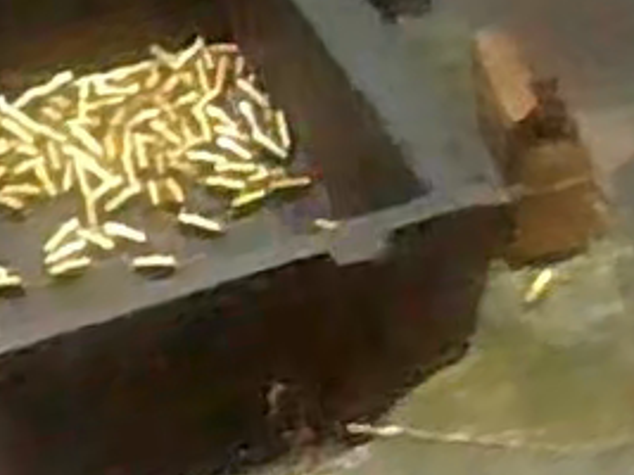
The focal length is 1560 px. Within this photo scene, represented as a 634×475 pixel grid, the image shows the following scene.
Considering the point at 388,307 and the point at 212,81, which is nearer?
the point at 388,307

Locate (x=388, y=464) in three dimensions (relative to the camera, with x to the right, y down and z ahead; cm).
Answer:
(3.0, 9.5, 66.8)

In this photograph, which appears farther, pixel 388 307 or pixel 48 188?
pixel 48 188

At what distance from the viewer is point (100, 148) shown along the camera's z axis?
37.20 inches

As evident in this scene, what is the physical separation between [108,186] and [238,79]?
11.8cm

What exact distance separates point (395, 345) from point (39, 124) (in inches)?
11.13

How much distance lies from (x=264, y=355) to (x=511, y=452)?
169mm

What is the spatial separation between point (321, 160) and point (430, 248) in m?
0.229

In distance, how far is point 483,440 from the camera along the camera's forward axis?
26.57 inches

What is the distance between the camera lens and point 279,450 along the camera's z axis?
816mm

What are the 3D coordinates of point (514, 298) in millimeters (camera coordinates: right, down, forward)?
(113, 34, 909)

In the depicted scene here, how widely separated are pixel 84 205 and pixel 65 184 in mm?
22

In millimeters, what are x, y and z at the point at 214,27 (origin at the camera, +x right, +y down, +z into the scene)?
(-70, -144, 1063)

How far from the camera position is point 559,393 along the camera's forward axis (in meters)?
0.688

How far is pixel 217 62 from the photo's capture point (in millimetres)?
988

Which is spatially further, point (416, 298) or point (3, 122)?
point (3, 122)

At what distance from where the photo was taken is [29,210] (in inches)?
35.95

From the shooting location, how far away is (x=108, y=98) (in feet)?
3.190

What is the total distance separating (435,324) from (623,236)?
198 mm

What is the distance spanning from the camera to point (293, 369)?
805 mm

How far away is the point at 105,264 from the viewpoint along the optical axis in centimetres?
88.5
